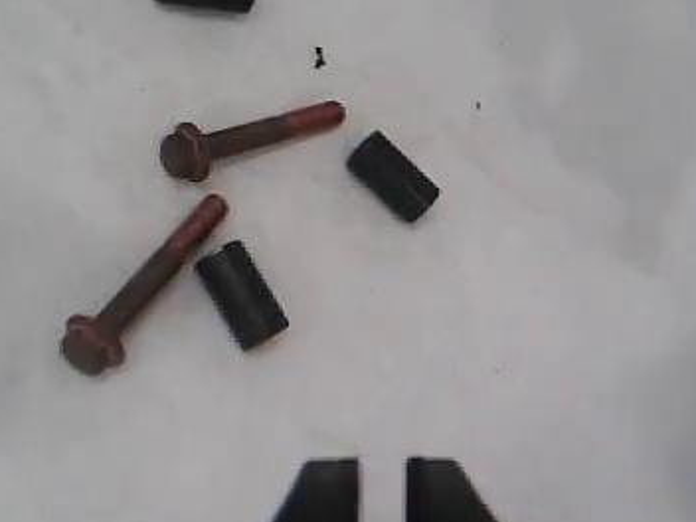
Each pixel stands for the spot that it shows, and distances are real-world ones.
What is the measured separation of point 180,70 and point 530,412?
6.99 inches

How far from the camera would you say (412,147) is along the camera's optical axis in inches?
14.70

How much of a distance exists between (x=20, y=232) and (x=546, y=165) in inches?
8.27

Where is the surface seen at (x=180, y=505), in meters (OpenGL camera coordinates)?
(-0.051, -0.074, -0.297)

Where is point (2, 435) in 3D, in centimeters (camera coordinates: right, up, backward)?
(-9.8, -5.0, -28.0)

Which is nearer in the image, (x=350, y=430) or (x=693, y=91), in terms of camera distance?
(x=350, y=430)

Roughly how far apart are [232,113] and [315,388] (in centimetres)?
10.0

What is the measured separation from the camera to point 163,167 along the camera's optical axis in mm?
325

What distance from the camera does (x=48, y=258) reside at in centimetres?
30.0

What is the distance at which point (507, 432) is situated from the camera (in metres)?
0.356

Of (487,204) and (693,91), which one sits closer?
(487,204)

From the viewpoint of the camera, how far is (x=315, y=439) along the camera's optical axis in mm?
322

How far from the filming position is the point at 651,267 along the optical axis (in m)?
0.412

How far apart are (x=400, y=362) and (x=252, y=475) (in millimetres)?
68

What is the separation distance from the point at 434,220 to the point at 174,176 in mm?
102

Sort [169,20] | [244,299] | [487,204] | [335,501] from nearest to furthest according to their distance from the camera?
1. [335,501]
2. [244,299]
3. [169,20]
4. [487,204]

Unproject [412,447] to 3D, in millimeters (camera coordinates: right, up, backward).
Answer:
(22, -65, -337)

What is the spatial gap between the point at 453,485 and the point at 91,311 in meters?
0.215

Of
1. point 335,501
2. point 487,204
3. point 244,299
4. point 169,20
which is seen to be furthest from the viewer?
point 487,204

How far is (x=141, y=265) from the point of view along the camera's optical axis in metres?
0.312

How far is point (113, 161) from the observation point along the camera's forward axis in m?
0.319

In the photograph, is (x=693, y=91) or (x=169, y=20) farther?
(x=693, y=91)

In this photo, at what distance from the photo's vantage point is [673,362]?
0.402 meters
